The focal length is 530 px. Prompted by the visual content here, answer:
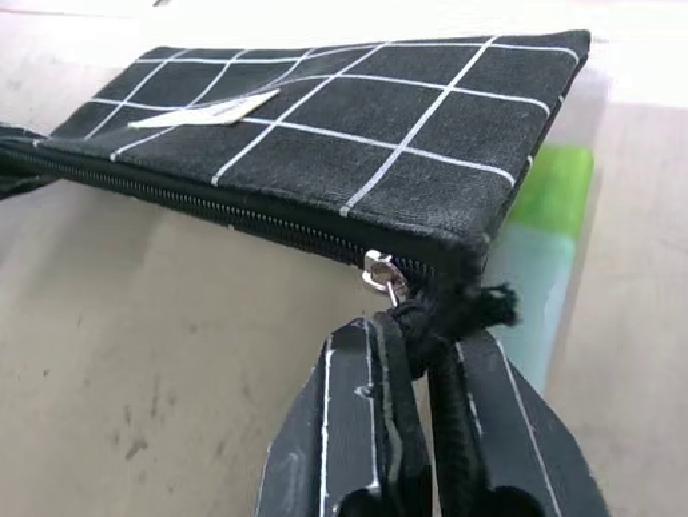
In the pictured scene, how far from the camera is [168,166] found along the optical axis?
0.13m

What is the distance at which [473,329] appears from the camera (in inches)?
3.16

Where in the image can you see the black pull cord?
(460,309)

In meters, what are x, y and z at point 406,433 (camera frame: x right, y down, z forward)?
(0.008, 0.022, 0.065)

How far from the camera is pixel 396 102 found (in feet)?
0.47

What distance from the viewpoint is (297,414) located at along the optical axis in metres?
0.07

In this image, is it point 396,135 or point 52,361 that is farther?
point 52,361

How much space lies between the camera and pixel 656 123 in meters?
0.20

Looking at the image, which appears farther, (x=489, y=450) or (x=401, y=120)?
(x=401, y=120)

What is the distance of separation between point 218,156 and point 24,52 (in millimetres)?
266

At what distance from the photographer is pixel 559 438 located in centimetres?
6.3

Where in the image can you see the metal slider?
(382, 275)

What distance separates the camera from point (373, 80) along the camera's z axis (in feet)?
0.51

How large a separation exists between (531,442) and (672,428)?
0.10 m

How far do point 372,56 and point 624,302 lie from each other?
111 mm

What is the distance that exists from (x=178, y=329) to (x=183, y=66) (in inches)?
4.64

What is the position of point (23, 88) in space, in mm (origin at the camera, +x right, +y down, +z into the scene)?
(-183, -97, 299)

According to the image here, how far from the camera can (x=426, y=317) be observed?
0.274ft

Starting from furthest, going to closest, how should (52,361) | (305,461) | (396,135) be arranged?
1. (52,361)
2. (396,135)
3. (305,461)
